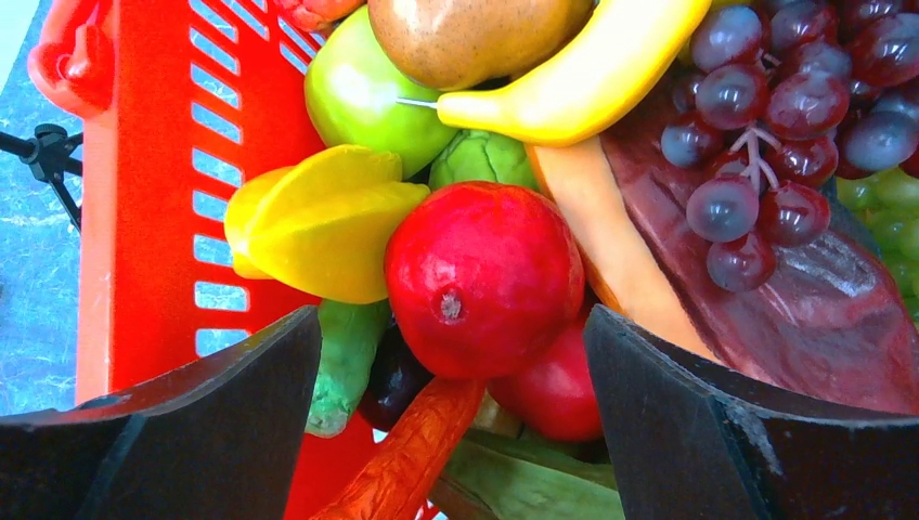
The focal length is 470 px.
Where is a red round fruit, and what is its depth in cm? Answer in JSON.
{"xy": [483, 257], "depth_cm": 14.4}
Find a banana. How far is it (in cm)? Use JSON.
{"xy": [572, 96], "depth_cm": 16.1}
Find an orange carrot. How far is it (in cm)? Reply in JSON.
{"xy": [384, 495], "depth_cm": 15.2}
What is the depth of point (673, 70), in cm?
17.6
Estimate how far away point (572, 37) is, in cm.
17.2
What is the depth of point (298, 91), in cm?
22.3
